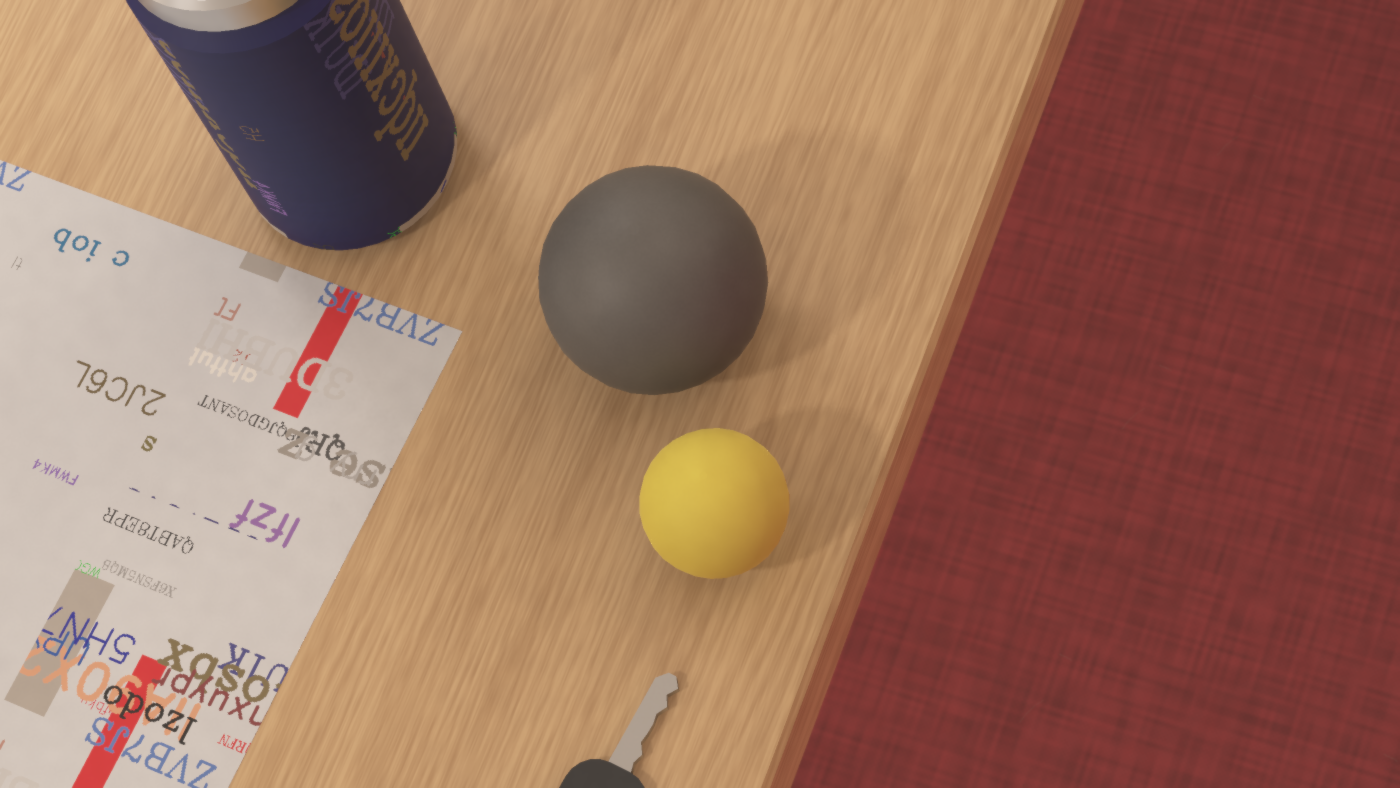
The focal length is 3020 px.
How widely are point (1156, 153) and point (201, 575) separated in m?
1.14

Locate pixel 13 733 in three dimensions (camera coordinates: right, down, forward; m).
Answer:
(-0.202, 0.100, 0.887)

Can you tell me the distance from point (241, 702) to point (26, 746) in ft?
0.21

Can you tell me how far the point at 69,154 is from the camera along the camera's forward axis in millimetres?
964

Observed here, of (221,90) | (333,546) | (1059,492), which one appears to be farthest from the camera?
(1059,492)

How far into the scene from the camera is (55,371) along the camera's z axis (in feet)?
3.06

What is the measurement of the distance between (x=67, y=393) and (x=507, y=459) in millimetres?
142

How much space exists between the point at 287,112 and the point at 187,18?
51mm

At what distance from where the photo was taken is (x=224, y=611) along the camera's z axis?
0.89m

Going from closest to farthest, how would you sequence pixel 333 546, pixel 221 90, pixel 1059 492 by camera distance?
1. pixel 221 90
2. pixel 333 546
3. pixel 1059 492

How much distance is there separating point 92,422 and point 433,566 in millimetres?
121

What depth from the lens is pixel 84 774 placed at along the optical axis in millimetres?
879

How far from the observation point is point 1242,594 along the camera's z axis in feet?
5.93

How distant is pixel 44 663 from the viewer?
89.5cm

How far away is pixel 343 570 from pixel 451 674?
0.05 meters

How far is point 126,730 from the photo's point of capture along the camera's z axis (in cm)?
88.2

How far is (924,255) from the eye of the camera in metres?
0.90

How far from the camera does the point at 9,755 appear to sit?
34.83 inches

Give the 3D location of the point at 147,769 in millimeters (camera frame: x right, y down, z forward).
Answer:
(-160, 109, 877)

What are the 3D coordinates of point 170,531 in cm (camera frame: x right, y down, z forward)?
(-15.9, 4.1, 90.6)

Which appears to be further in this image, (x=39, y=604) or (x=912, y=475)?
(x=912, y=475)

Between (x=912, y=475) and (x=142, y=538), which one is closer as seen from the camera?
(x=142, y=538)
